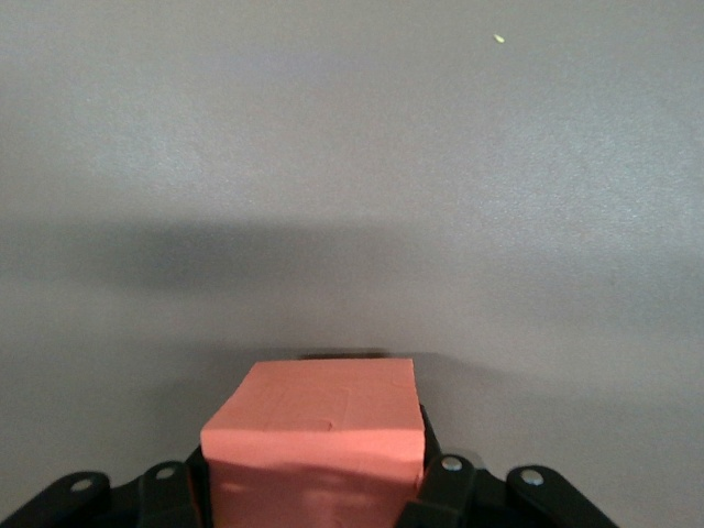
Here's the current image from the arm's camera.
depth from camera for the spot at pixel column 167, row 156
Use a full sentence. The estimated depth of the spot at pixel column 167, row 156 from the camera is 7.5 inches.
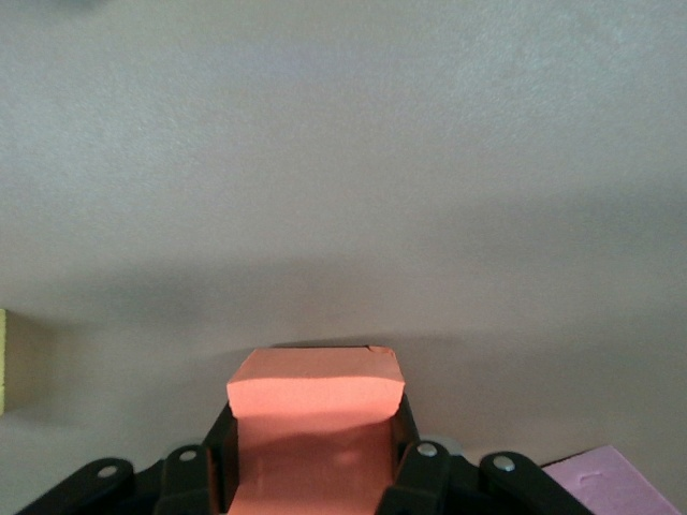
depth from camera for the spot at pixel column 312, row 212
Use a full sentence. The estimated depth of the spot at pixel column 312, row 212 from the camera is 7.4 inches.
